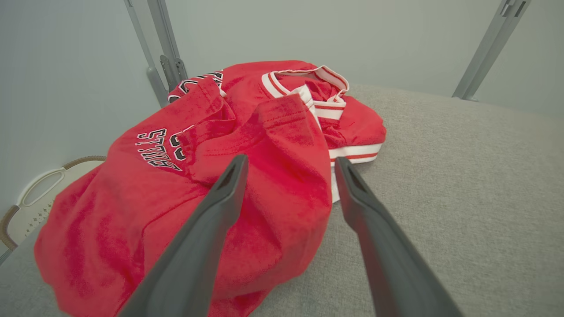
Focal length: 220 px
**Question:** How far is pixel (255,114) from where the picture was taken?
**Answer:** 14 centimetres

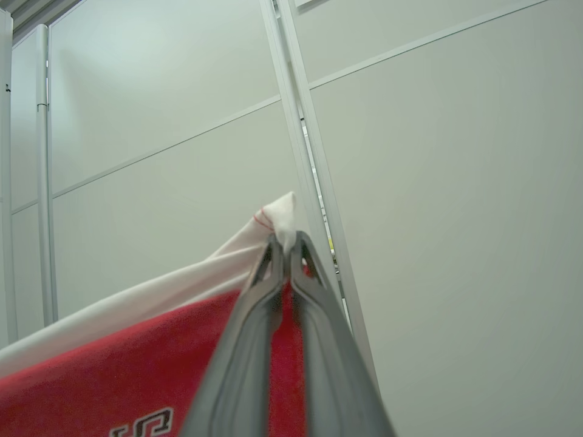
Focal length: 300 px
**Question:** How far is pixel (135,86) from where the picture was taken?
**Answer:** 94 centimetres

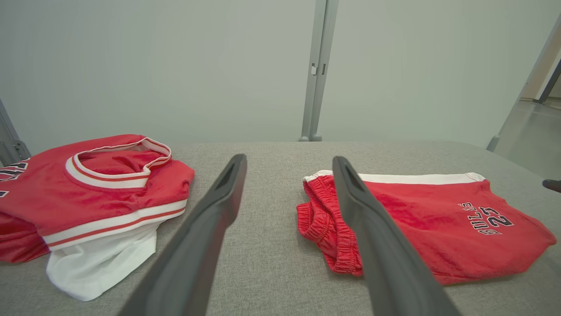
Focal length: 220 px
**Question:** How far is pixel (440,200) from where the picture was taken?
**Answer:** 29 centimetres

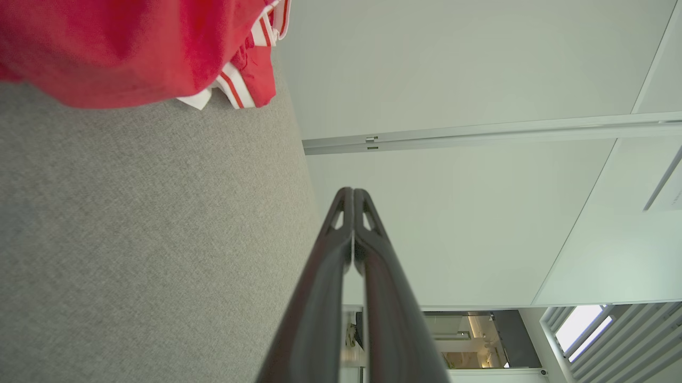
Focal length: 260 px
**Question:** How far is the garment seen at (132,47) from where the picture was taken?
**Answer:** 7 centimetres

